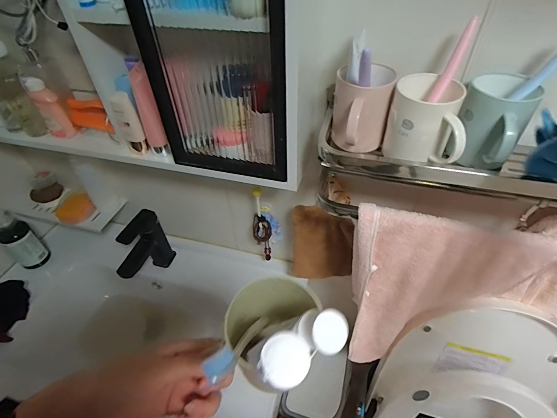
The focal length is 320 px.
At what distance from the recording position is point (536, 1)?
0.372 meters

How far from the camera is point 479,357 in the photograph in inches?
28.71

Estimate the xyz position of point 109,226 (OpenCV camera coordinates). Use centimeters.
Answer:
(-44.1, 4.5, 83.7)

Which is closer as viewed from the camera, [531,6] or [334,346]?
[334,346]

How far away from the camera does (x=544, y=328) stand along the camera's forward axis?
645mm

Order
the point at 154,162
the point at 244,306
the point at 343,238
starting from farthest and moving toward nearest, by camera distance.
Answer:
the point at 343,238, the point at 154,162, the point at 244,306

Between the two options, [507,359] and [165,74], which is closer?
[165,74]

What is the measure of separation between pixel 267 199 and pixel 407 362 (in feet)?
1.743

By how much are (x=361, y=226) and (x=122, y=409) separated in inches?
13.76

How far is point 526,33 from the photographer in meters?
0.393

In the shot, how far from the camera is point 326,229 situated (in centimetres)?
65.4

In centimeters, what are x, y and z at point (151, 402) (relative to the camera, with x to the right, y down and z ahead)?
(-10.6, 16.1, 26.8)

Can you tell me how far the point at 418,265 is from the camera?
49.9cm

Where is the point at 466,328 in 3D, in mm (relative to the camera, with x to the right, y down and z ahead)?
(424, 269, 723)

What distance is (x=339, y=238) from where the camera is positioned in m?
0.665

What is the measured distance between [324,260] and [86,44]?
582mm

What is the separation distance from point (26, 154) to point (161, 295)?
0.465 metres

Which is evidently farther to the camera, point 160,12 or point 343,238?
point 343,238

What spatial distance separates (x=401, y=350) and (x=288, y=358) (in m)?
0.700

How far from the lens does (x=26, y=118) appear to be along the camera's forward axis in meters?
0.629

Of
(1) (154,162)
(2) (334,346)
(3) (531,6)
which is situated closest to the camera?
(2) (334,346)

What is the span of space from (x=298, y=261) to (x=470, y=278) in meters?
0.342

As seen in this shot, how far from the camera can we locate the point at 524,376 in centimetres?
67.9
